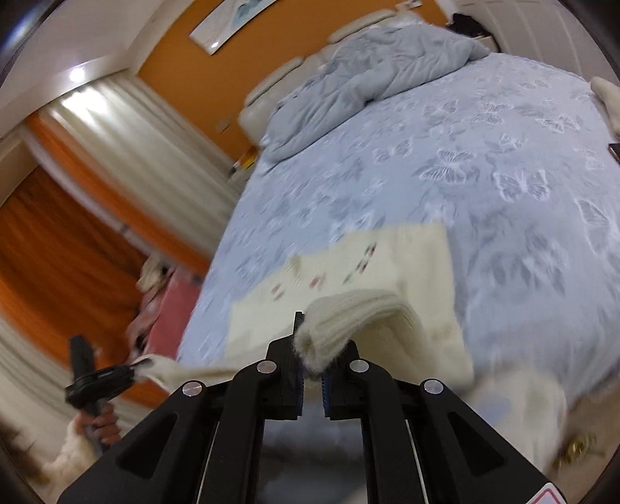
what is distance of the surface at (266, 85) to the camera
Report lengths in mm. Answer in a sentence.
It's 1573 millimeters away.
Need the closer of the surface at (336, 92) and the surface at (362, 247) to the camera. Answer in a sentence.
The surface at (362, 247) is nearer.
I'm checking: the surface at (492, 262) further than 200 millimeters from the camera? Return a boolean.
True
What depth does the camera see the surface at (277, 392) at in mm? Answer in a sentence.
The depth is 75 millimeters.
Estimate, in the real 3D scene, the distance from the surface at (277, 249) to the surface at (362, 247). Report lengths in mm. Tell me briefly.
~300 millimeters
Estimate how far from the lens the surface at (297, 251) is. Report lengths in mm. Answer in a sentence.
It's about 598 millimeters away.
